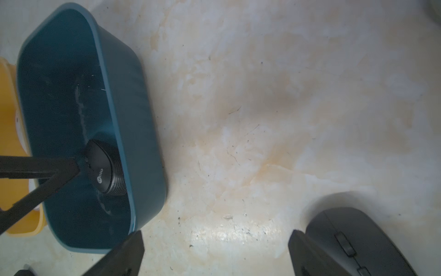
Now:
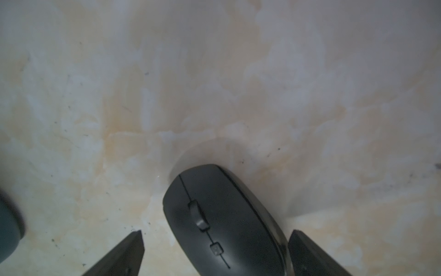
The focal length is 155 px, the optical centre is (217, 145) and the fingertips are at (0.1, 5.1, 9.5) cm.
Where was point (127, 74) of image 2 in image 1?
[299, 135]
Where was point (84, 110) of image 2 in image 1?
[257, 145]
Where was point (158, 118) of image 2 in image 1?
[310, 165]
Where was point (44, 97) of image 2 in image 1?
[234, 131]
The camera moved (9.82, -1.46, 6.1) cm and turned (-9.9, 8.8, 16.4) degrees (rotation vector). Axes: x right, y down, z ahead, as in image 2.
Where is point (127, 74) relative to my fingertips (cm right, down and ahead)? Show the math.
Same point in image 1: (299, 135)
Lens distortion: small
With the camera's turn undone = (299, 135) rotated by (9.9, -8.8, -16.4) degrees = (264, 90)
Shift in x = 264 − 127 = 137 px
Pixels from centre = 264 − 217 = 47 px
Depth = (focal length × move right − pixels from centre × move ahead) / shift = (155 × 9.82 − 47 × 6.1) / 137 = (1522.1 − 286.7) / 137 = 1235.4 / 137 = 9.0 cm
Right of the camera ≈ -5.2 cm
Down from the camera ≈ -3.8 cm
Offset = (right, down, depth) − fingertips = (-5.2, -3.8, 9.0) − (0.1, 5.1, 9.5) = (-5.3, -8.9, -0.5) cm
Between the fingers? no
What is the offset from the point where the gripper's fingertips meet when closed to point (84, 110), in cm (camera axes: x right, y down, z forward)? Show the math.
Same point in image 1: (257, 145)
Lens distortion: small
With the camera's turn undone = (257, 145) rotated by (9.9, -8.8, -16.4) degrees = (228, 111)
Shift in x = 228 − 84 = 144 px
Pixels from centre = 228 − 217 = 11 px
Depth = (focal length × move right − pixels from centre × move ahead) / shift = (155 × 9.82 − 11 × 6.1) / 144 = (1522.1 − 67.1) / 144 = 1455 / 144 = 10.1 cm
Right of the camera ≈ -8.7 cm
Down from the camera ≈ -2.1 cm
Offset = (right, down, depth) − fingertips = (-8.7, -2.1, 10.1) − (0.1, 5.1, 9.5) = (-8.8, -7.2, 0.6) cm
Between the fingers? no
